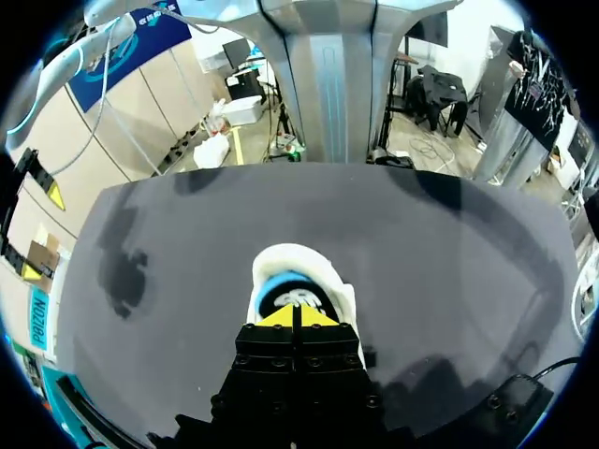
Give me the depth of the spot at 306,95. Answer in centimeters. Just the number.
48.4
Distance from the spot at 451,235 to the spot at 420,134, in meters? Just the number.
1.856
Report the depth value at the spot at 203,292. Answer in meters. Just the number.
0.231
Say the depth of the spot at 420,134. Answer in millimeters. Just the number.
1487
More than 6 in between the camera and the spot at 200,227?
Yep
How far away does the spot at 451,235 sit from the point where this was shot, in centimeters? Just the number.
21.3
